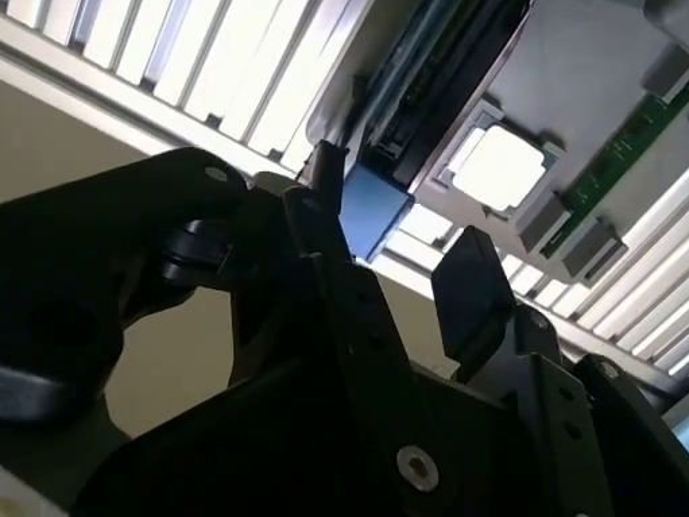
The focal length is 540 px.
Operator: what is distance between point 7,149 and point 422,293
I need it in centimeters.
Robot: 28.4 centimetres
Operator: What depth would a depth sensor at the camera report for point 422,204? I need it in centimeters.
Robot: 33.2 centimetres
Operator: What is the distance between the camera and point 653,300? I need it in centimeters.
Robot: 36.1 centimetres
Operator: 57 centimetres: is point 68,54 farther than that from the camera?
Robot: no
Operator: State how much farther from the camera point 422,293 is than point 433,149. I need it in centimeters.
Robot: 22.4 centimetres
Operator: I want to know how far point 422,204 is from point 433,149. I need it in centimeters.
Robot: 18.5 centimetres
Operator: Range to point 7,149? I need it in centimeters.
Robot: 34.2 centimetres
